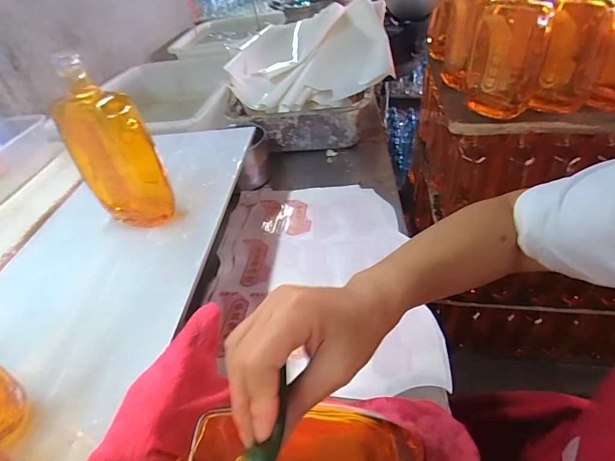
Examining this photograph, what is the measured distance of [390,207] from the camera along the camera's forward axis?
0.627 metres

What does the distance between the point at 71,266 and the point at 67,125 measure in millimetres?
154

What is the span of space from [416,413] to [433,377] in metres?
0.060

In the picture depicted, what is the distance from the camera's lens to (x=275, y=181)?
0.752m

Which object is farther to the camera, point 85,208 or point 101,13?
point 101,13

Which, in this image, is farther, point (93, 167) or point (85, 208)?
point (85, 208)

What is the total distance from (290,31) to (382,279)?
933 mm

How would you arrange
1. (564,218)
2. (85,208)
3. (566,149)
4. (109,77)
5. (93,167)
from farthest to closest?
(109,77) → (566,149) → (85,208) → (93,167) → (564,218)

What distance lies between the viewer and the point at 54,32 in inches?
33.63

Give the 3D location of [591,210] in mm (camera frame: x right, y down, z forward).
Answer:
(214, -15, 280)

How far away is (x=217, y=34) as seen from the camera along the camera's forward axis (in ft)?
5.823

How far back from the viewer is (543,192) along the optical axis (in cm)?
31.6

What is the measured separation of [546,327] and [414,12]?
201.0cm

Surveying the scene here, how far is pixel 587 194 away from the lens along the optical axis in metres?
0.285

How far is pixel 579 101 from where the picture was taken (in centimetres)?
59.5

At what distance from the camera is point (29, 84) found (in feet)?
2.500

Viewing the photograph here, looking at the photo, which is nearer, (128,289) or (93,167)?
(128,289)

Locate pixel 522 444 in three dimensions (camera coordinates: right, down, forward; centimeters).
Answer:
(24.3, 24.3, 42.1)

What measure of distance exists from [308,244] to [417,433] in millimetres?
322

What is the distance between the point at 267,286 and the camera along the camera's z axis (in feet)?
1.727

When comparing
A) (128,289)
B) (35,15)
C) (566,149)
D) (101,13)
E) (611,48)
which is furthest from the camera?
(101,13)

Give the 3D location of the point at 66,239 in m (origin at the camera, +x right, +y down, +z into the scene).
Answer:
(-0.293, 0.011, 0.452)

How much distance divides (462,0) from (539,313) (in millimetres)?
686
